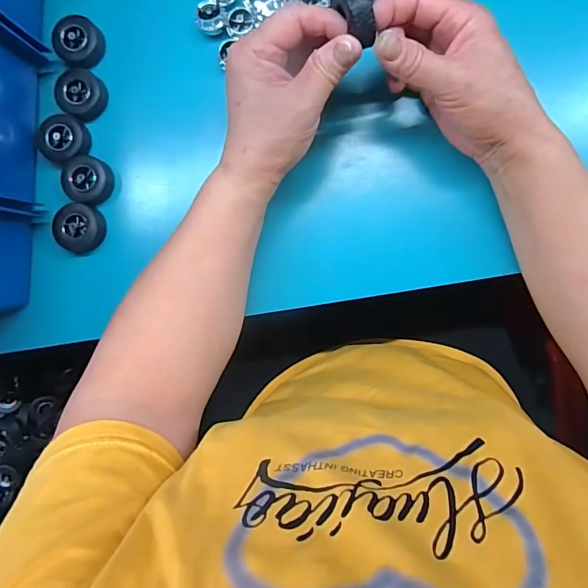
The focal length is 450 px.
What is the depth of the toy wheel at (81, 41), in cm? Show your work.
Endpoints: (51, 41), (105, 41)
True size ~ 4.4 cm
Apparent size = 105 - 51 = 54 px
Depth = focal length * true size / apparent size = 450 * 4.4 / 54 = 36.7 cm
